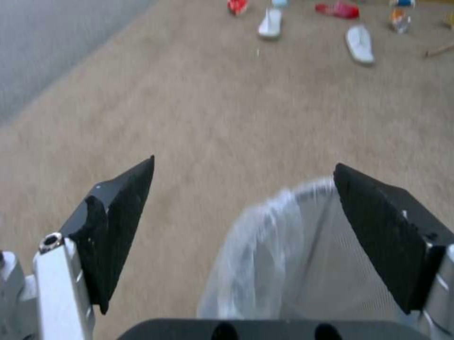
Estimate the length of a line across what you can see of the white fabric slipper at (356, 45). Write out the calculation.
Actual size ≈ 9.3 cm
Endpoints: (348, 47), (370, 43)
Size in the image = √((370 - 348)² + (47 - 43)²) = 22 px
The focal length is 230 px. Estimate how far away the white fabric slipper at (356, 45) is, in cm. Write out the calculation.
Distance from the camera = focal length · actual size / size in the image = 230 · 9.3 / 22 = 97.2 cm
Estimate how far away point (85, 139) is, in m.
0.699
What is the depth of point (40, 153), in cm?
66.7
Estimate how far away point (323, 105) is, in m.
0.767
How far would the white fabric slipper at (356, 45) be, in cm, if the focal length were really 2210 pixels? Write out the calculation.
Distance from the camera = focal length · actual size / size in the image = 2210 · 9.3 / 22 = 934.2 cm
